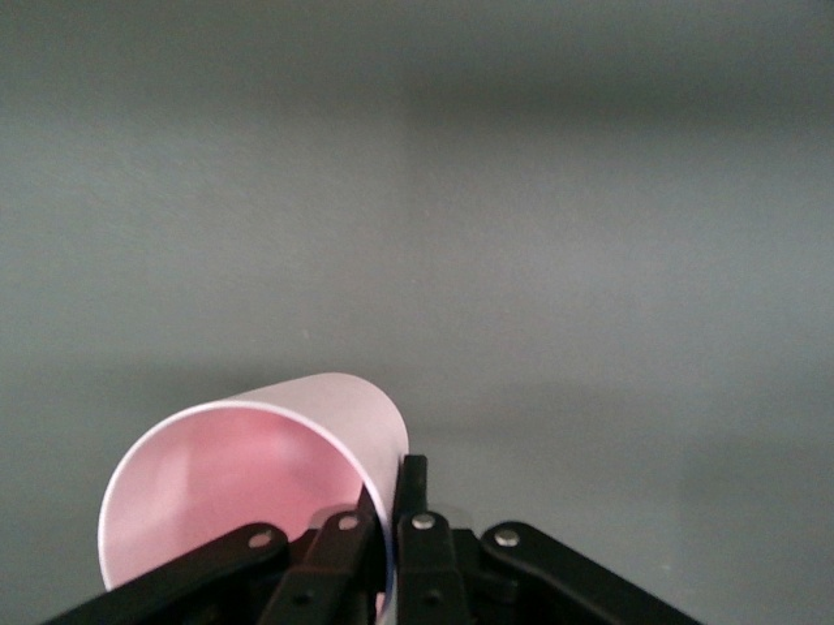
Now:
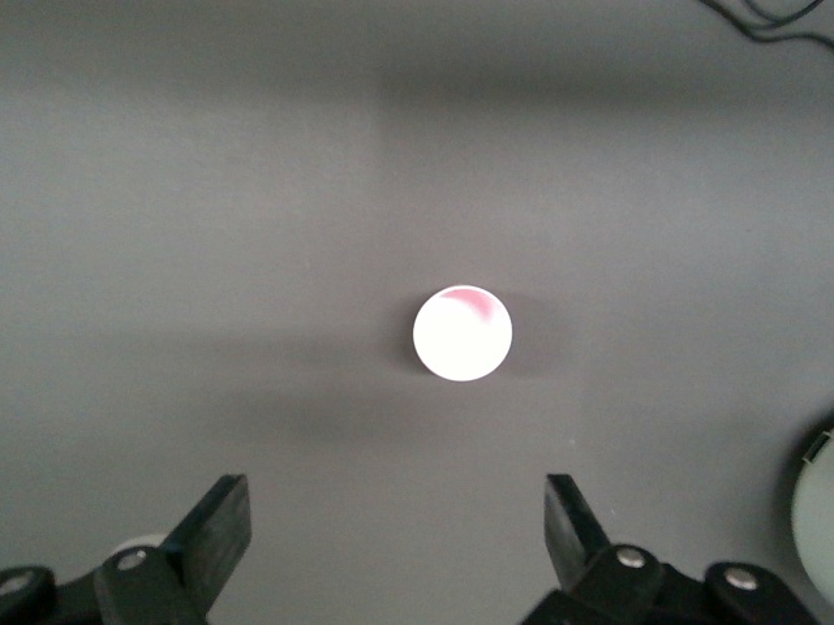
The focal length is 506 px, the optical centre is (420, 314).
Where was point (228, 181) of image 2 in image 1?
[201, 225]
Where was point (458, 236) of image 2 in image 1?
[511, 295]
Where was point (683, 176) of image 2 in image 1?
[803, 213]
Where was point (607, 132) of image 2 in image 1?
[704, 158]
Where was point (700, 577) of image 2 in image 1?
on the gripper
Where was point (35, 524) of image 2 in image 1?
out of view
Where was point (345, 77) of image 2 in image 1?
[360, 88]
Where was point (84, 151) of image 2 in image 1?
[1, 186]
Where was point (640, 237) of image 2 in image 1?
[750, 293]
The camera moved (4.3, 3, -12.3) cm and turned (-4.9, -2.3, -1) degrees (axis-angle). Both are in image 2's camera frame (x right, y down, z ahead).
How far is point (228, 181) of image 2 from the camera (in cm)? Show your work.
Same point in image 1: (201, 225)
Lens distortion: small
With the camera's turn undone = (201, 225) rotated by (4.9, 2.3, 1) degrees = (223, 178)
Parallax in x = 223 - 228 = -5 px, too small to triangulate
Depth by eye ~ 47.1 cm
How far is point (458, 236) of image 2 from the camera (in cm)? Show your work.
Same point in image 1: (511, 295)
Lens distortion: small
With the camera's turn undone = (511, 295) rotated by (4.9, 2.3, 1) degrees = (534, 253)
Parallax in x = 534 - 458 = 76 px
Pixels from centre = 534 - 420 = 114 px
Depth = (focal length * move right - pixels from centre * move ahead) / parallax = (506 * 4.3 - 114 * (-12.3)) / 76 = (2175.8 - (-1402.2)) / 76 = 3578 / 76 = 47.1 cm
